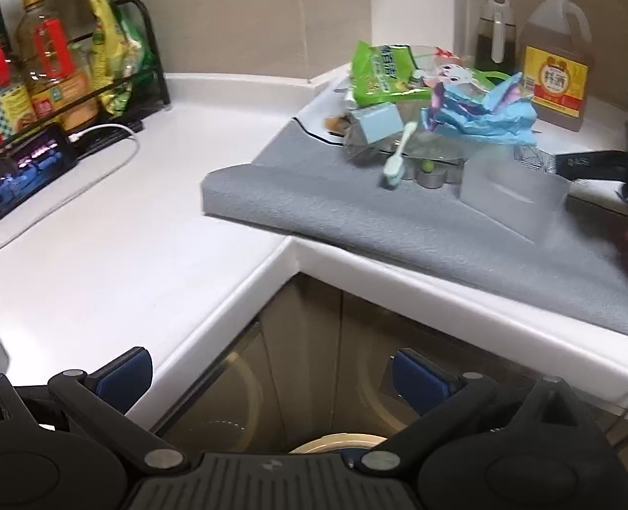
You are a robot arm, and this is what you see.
* **depth of the point at [80, 67] (centimetres):** 43
* **which nearer the point at [292, 251] or the cooking-wine jug at [556, 54]:** point at [292, 251]
* **the point at [506, 330] z distance from camera (centimetres):** 24
* **the point at [215, 10] or the point at [163, 72] farther away:** point at [163, 72]
* **Euclidean the cooking-wine jug at [556, 54]–the point at [80, 67] (centimetres):** 76
* **closer: the point at [69, 286] or the point at [132, 39]:** point at [69, 286]
